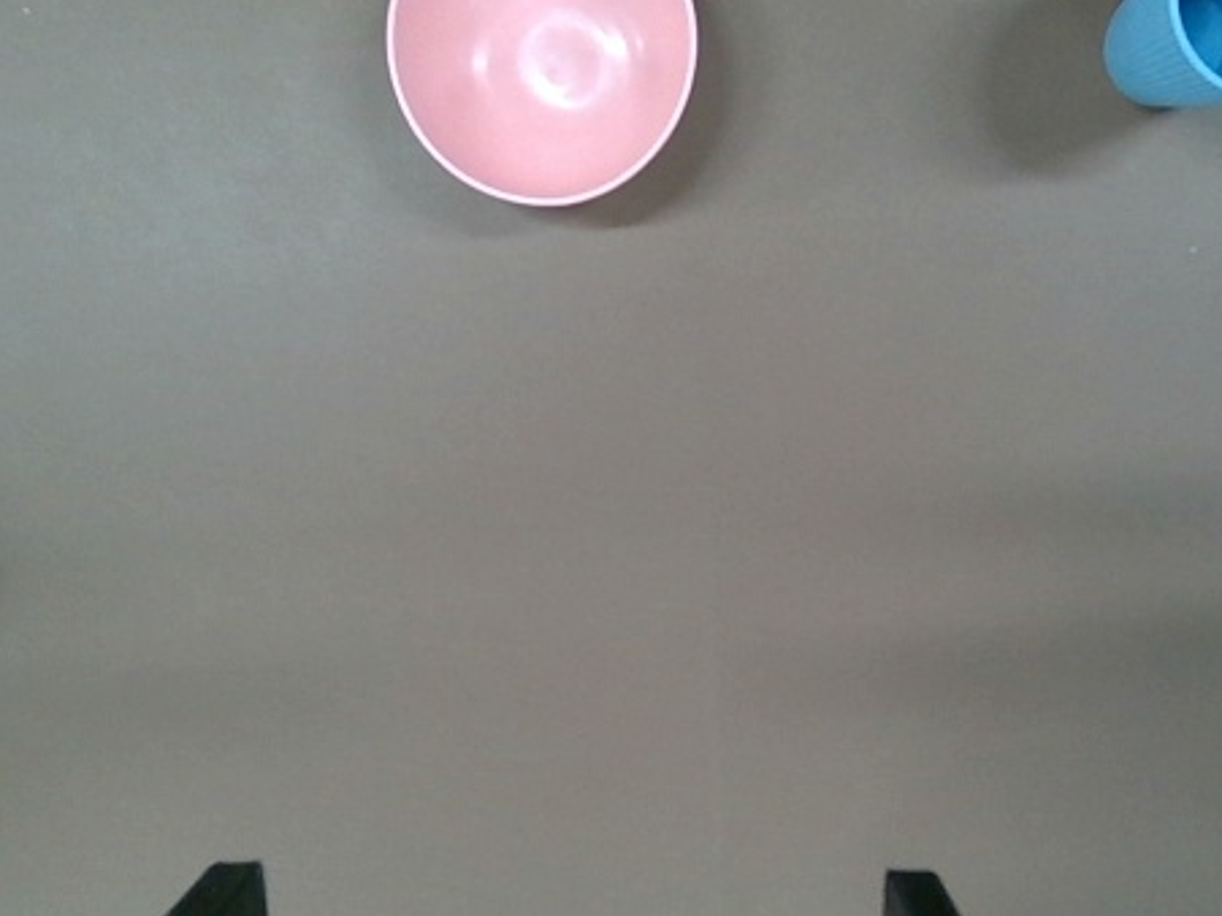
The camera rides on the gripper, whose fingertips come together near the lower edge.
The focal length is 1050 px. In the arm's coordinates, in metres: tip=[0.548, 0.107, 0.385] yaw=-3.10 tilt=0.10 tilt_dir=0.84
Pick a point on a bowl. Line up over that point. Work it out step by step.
Bowl: pixel (543, 6)
Going straight down, the gripper lands at: (678, 485)
Error right in the picture ~ -0.061 m
Error up in the picture ~ 0.229 m
Picture right, in the arm's axes = (cos(yaw), sin(yaw)) = (cos(-3.10), sin(-3.10)) = (-0.999, -0.042)
Picture up, in the arm's axes = (-sin(yaw), cos(yaw)) = (0.042, -0.999)
Move = error right * picture right + error up * picture up = -0.061 * (-0.999, -0.042) + 0.229 * (0.042, -0.999) = (0.071, -0.226) m
Goal = tip + move = (0.548, 0.107) + (0.071, -0.226) = (0.619, -0.119) m
Distance to move = sqrt(0.071**2 + (-0.226)**2) = 0.237 m
Lined up already (within 0.02 m)? 0.237 >= 0.02, so no
